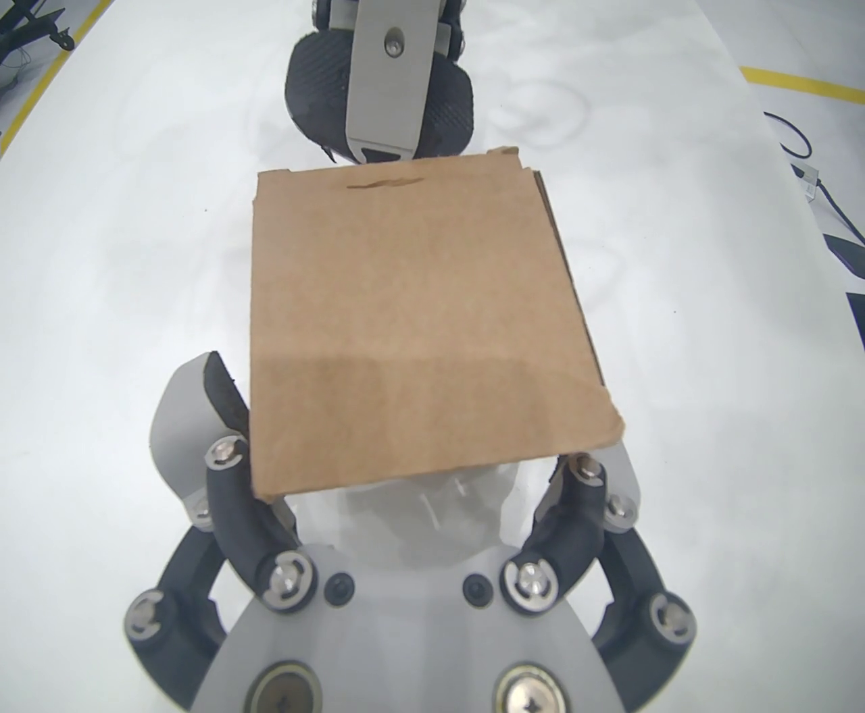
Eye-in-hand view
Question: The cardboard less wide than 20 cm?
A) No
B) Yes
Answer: B) Yes

